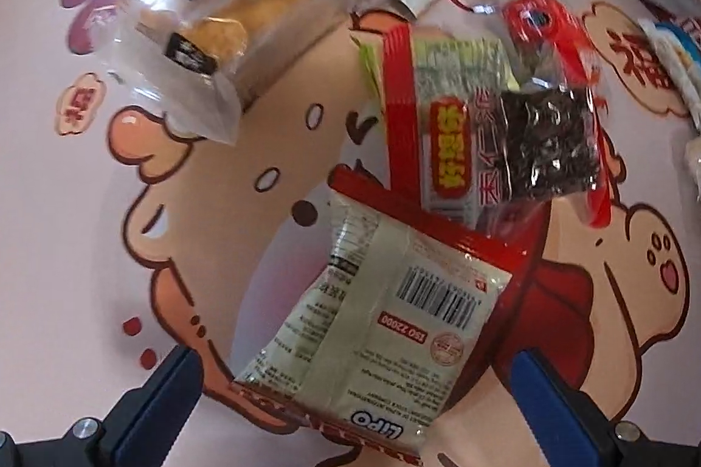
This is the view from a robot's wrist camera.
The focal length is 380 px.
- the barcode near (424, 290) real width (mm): 12
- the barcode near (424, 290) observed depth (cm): 11
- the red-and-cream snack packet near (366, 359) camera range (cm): 11
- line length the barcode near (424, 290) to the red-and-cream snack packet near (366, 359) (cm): 3
